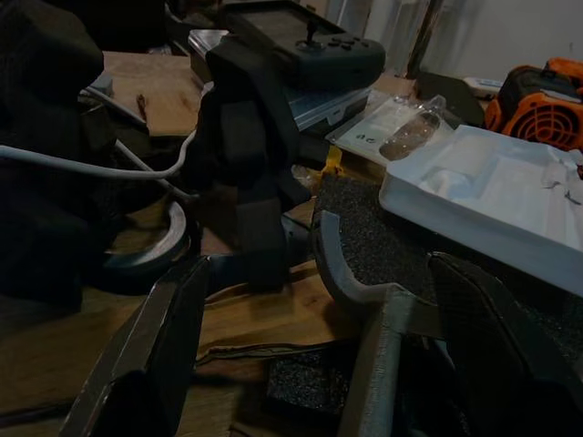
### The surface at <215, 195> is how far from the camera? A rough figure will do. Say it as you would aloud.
Twenty-six centimetres.

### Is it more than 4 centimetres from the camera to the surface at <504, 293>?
Yes.

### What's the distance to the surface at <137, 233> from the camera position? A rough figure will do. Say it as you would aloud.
Twenty-two centimetres.

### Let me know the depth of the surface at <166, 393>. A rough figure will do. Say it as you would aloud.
Seven centimetres.

